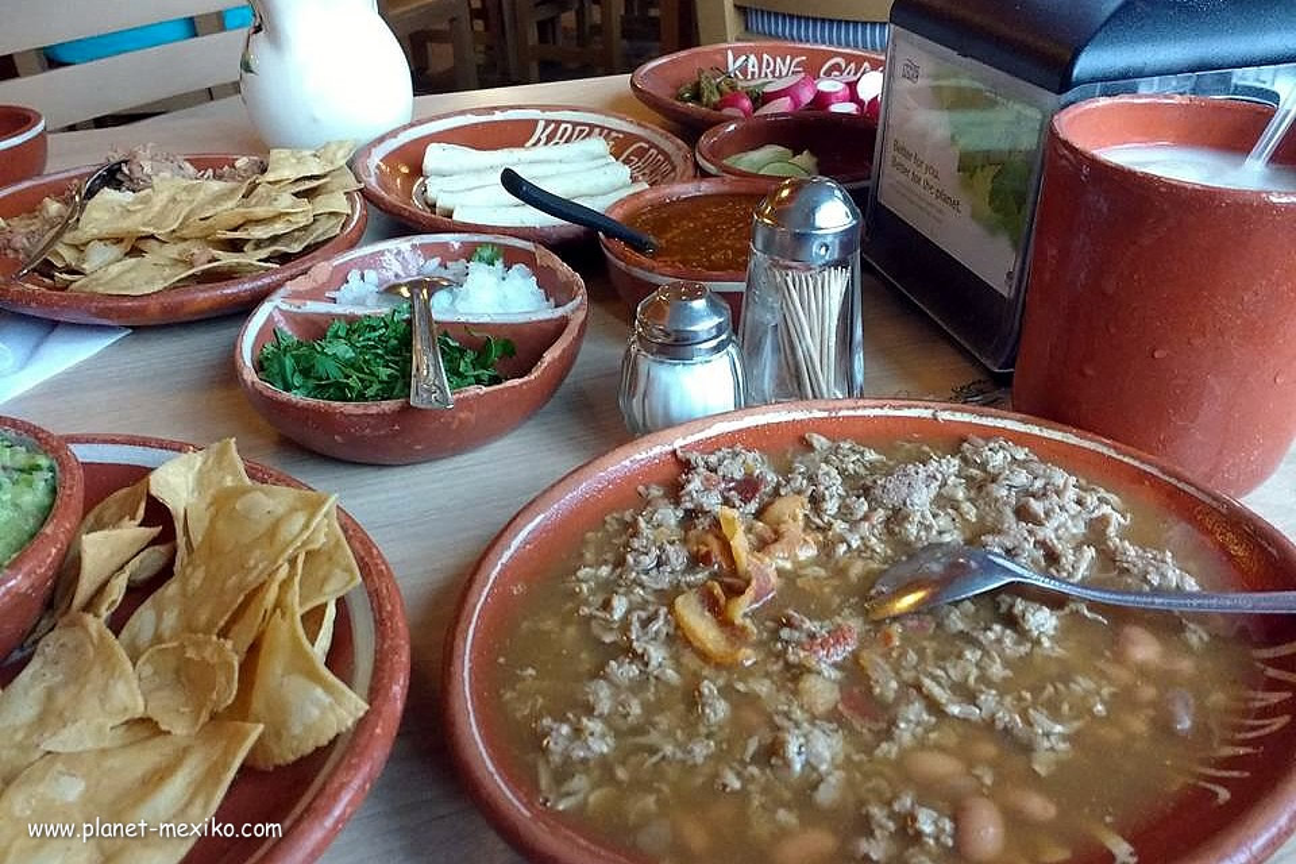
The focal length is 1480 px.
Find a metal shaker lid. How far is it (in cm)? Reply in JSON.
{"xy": [807, 222], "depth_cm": 56.7}
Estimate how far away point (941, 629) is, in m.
0.487
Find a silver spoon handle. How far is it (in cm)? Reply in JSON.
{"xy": [427, 357], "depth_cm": 59.5}
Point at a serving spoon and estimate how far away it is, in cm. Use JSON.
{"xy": [574, 212], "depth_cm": 69.2}
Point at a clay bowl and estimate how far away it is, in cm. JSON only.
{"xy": [398, 417], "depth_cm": 57.1}
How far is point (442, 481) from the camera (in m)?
0.598
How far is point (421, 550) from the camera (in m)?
0.561
